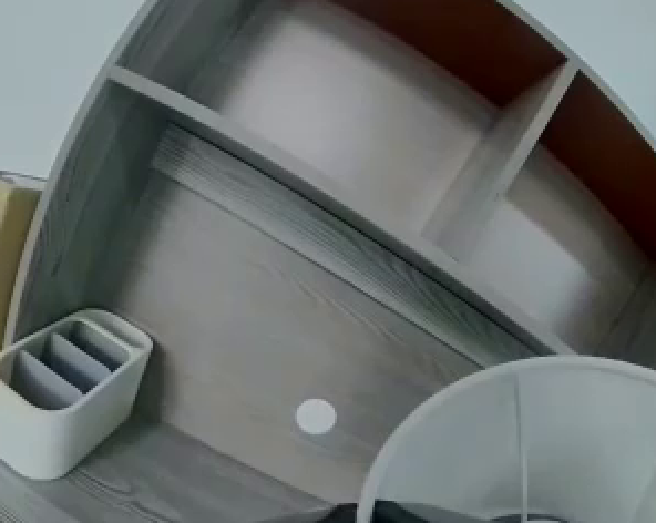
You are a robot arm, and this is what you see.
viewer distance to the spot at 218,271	14.8 inches
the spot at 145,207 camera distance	14.6 inches
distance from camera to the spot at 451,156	14.6 inches
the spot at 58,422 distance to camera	8.7 inches
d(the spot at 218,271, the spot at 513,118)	13.4 inches
